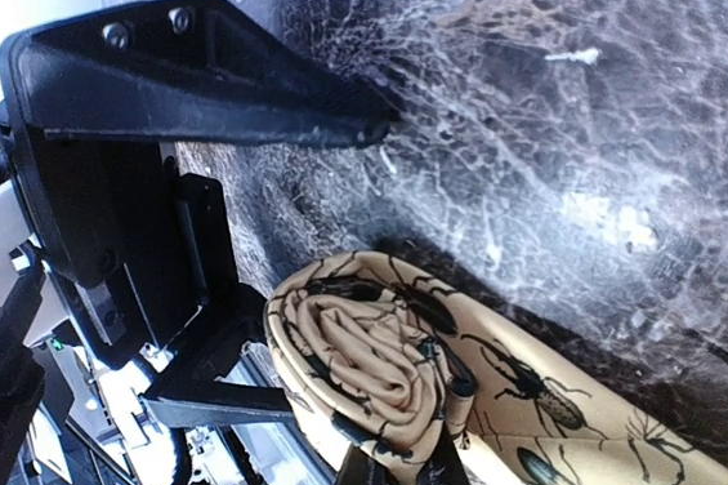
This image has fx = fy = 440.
What offset, measured in the gripper's frame, separates the fingertips from the small coil at (371, 363)?
1) left: 1 centimetre, up: 2 centimetres and forward: 0 centimetres
2) left: 1 centimetre, down: 2 centimetres and forward: 0 centimetres
Answer:
1) left: 1 centimetre, up: 2 centimetres and forward: 0 centimetres
